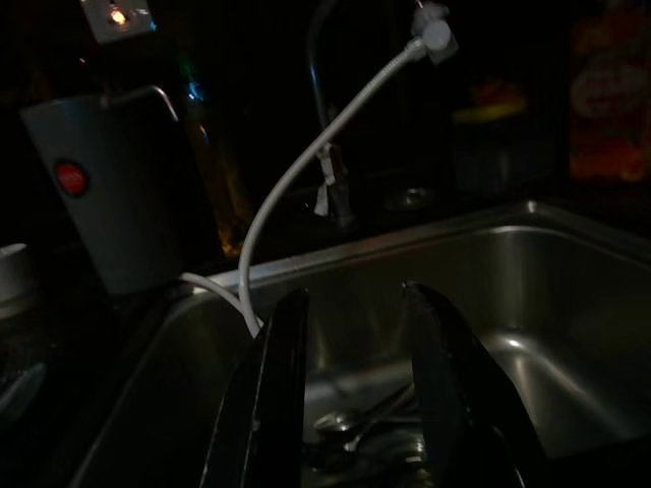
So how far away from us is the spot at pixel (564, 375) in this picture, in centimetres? It's about 49.8 cm away.
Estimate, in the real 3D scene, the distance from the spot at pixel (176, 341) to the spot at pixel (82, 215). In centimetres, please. 19.3 cm or so.
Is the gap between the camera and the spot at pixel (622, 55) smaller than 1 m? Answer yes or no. yes
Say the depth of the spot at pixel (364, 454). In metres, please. It's 0.491 m away.
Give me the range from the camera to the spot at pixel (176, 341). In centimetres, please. Around 49.7 cm.
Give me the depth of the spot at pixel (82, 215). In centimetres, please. I'd estimate 50.8 cm.
